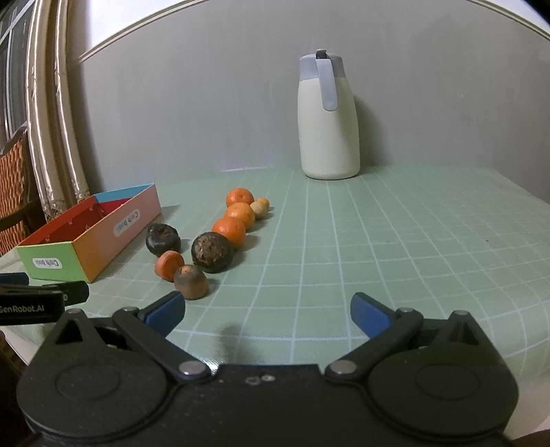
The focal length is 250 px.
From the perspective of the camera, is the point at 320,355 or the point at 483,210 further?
the point at 483,210

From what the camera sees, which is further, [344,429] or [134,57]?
[134,57]

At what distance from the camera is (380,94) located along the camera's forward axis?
53.2 cm

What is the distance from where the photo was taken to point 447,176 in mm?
477

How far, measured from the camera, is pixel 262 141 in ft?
2.13

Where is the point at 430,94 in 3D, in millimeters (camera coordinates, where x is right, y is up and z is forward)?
(420, 364, 496)

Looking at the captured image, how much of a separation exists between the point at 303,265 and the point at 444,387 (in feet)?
0.72

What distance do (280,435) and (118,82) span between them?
3.112 feet

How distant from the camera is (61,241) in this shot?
14.53 inches

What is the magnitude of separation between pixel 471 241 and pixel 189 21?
0.83 metres

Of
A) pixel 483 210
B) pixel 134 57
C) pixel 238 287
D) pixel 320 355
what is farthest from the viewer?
pixel 134 57

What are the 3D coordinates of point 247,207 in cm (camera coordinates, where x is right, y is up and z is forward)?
(-2.9, 3.6, 34.1)

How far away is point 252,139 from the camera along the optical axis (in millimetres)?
652

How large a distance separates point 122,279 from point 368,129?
620 millimetres

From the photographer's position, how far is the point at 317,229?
1.081 feet

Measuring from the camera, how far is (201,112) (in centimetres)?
64.2

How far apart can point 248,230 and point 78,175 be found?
801mm

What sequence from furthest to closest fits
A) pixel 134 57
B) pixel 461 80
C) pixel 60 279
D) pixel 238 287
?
pixel 134 57, pixel 461 80, pixel 60 279, pixel 238 287

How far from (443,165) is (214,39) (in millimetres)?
715

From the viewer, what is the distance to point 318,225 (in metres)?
0.34

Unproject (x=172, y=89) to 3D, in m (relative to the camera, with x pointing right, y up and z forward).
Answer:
(-0.280, 0.420, 0.624)

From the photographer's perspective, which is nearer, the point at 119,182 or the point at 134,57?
the point at 134,57

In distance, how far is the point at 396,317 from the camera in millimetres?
87
